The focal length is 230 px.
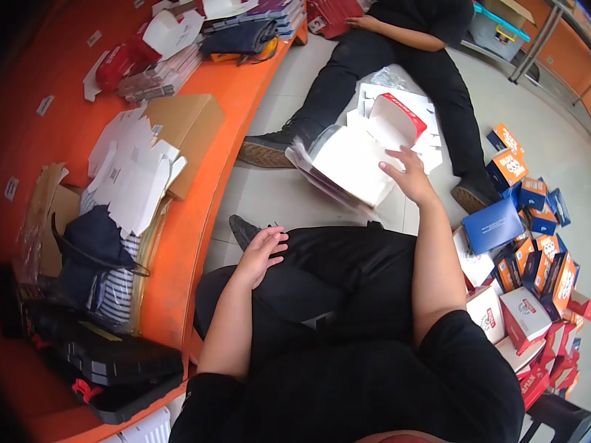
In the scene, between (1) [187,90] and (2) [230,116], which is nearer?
(2) [230,116]

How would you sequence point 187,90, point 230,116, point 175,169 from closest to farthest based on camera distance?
point 175,169
point 230,116
point 187,90

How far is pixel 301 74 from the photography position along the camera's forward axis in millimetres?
825

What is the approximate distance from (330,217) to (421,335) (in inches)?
17.16

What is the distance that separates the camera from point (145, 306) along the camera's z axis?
1.463 ft

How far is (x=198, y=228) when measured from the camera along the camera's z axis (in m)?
0.48

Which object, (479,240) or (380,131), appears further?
(380,131)

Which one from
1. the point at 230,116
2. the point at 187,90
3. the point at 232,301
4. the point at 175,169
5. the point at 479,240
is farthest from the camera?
the point at 187,90

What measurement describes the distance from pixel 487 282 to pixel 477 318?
0.15 meters

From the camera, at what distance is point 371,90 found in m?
0.77

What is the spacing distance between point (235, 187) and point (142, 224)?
36.1 centimetres

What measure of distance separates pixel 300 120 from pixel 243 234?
0.40 meters

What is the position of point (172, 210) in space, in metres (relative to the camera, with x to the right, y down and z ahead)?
(-0.301, -0.028, 0.502)

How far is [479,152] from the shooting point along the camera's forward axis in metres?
0.58

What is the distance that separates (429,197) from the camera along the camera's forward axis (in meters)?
0.33

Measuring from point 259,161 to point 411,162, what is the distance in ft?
1.45

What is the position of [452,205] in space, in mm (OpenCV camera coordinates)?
(515, -57, 622)

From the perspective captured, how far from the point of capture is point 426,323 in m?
0.28

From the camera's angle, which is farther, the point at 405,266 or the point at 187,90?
the point at 187,90

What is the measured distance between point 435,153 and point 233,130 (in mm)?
653

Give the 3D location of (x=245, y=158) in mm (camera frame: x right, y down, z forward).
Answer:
(-151, -190, 657)

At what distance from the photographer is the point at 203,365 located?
0.31 metres

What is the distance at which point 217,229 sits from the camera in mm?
662
